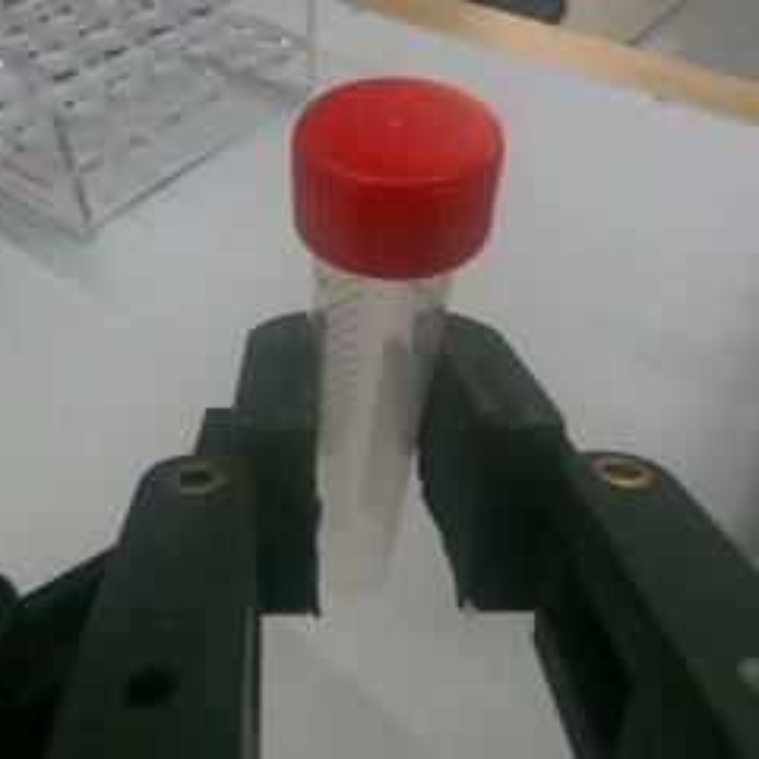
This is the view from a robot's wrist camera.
The real width of the red cap is roughly 1.7 centimetres.
